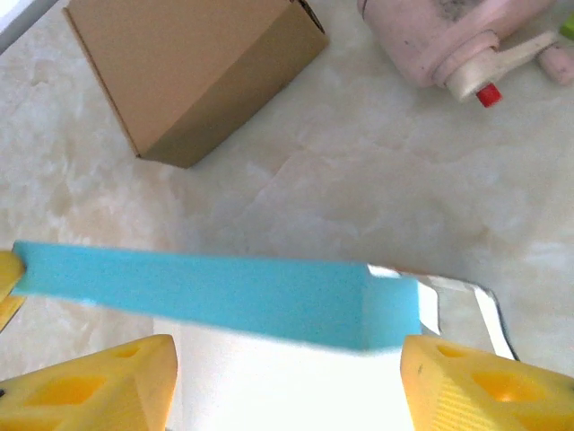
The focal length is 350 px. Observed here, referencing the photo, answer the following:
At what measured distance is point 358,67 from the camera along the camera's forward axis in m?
0.234

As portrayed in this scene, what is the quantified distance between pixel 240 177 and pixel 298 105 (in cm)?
6.9

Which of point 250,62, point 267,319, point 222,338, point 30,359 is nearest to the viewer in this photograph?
point 267,319

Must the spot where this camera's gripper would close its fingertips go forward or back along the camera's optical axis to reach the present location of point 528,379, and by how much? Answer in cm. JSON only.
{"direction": "back", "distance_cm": 2.6}

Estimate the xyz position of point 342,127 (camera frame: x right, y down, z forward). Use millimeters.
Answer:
(37, -62, 239)

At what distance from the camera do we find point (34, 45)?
38.8 centimetres

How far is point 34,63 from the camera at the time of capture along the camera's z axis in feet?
1.275

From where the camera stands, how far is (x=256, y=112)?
26.8 cm

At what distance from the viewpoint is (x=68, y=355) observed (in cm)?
37.6

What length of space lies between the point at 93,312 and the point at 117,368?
0.334 m

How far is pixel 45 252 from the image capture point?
0.176 m

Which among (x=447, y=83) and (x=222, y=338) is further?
(x=222, y=338)

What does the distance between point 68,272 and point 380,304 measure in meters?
0.143

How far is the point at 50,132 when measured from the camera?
0.379 meters

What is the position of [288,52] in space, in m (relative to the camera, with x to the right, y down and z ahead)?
(0.001, -0.110, 0.231)

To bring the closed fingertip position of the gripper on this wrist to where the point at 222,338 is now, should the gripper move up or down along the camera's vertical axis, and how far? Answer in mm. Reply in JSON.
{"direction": "down", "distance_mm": 62}

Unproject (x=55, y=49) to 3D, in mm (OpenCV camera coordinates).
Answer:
(-248, -181, 372)

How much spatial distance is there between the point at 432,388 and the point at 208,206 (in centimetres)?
23.9

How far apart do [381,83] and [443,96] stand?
0.039m

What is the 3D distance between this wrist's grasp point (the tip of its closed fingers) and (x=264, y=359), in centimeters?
19.2

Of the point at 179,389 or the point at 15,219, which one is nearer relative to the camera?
the point at 179,389

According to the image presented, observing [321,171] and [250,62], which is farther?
[321,171]

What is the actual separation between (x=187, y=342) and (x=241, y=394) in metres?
0.064

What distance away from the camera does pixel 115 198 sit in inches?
13.28

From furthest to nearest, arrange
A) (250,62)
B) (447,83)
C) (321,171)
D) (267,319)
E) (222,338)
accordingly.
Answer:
(222,338) → (321,171) → (250,62) → (447,83) → (267,319)

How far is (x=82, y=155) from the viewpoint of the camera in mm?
357

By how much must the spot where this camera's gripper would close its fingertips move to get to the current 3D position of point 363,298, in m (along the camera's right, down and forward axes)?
(0.022, -0.012, 0.012)
